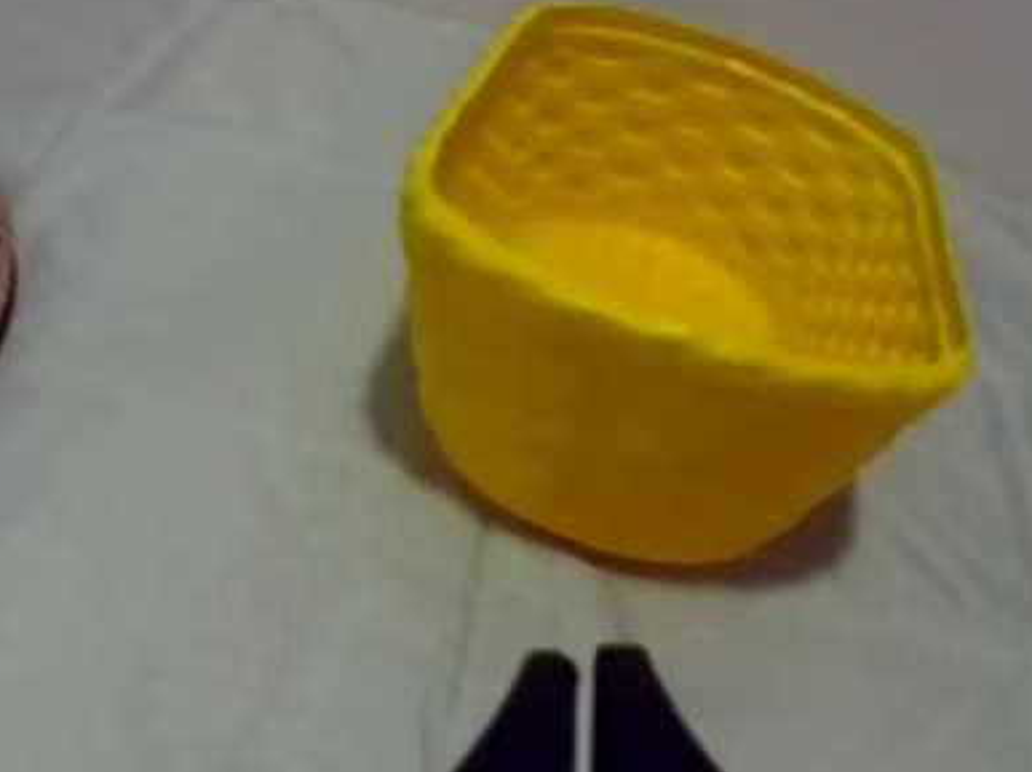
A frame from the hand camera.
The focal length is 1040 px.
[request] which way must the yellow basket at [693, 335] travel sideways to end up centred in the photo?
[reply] Left
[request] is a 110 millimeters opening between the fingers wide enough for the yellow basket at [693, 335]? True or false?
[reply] False
